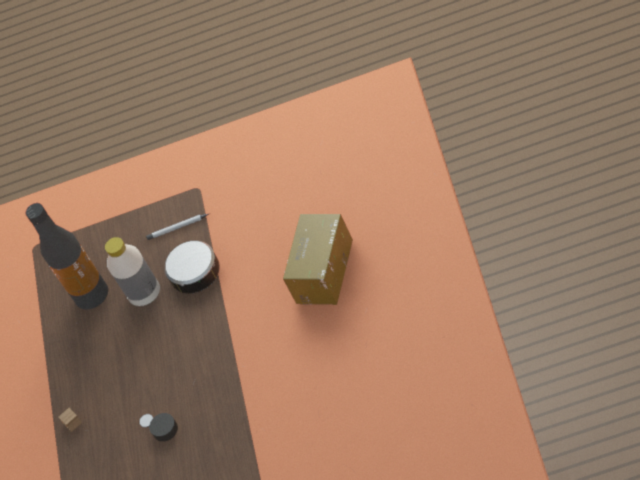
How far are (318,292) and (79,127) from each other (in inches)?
64.64

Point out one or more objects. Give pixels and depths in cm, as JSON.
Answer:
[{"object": "bottle", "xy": [68, 260], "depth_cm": 295.3}, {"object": "pen", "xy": [176, 226], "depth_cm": 309.2}]

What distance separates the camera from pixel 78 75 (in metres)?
4.501

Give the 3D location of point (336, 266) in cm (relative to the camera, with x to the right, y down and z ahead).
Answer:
(2.6, 4.1, 290.5)

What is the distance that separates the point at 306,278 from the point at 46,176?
1.600m

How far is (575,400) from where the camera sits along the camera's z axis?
3564 mm

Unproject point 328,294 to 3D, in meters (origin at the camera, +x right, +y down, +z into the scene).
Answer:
(0.013, 0.084, 2.889)

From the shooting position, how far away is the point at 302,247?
2905 millimetres

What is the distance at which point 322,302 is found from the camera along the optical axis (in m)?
2.912

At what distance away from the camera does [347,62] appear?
167.90 inches

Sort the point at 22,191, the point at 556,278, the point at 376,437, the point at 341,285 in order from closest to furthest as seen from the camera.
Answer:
the point at 376,437 < the point at 341,285 < the point at 556,278 < the point at 22,191

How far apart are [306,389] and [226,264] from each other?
0.974 ft

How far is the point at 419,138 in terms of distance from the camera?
3061mm

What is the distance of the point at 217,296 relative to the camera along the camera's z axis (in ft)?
9.805

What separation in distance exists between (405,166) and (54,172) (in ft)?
4.916

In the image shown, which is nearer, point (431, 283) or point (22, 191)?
point (431, 283)

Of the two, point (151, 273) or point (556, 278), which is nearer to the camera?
point (151, 273)

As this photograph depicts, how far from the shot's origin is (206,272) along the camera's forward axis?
117.39 inches
